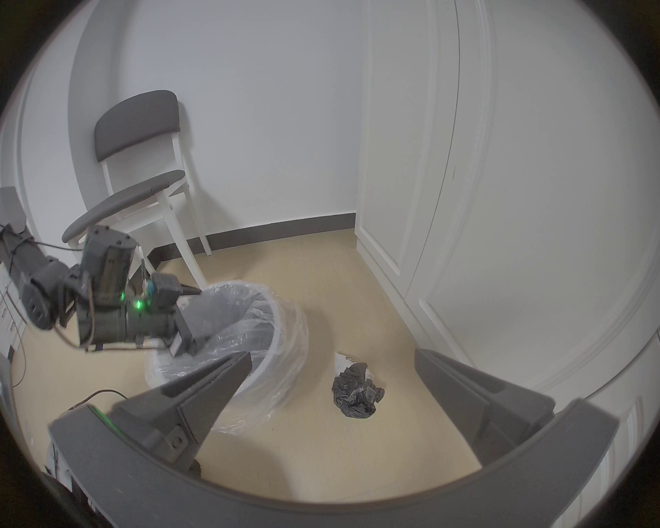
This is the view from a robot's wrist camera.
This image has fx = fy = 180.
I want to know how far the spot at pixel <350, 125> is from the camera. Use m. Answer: 0.671 metres
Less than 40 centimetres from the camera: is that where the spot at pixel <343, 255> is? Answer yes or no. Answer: no
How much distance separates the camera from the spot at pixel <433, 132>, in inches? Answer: 10.1 inches
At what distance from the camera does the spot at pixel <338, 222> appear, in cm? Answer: 96.2 centimetres
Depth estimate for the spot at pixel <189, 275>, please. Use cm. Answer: 68.7 centimetres
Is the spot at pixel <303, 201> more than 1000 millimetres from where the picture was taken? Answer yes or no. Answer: no
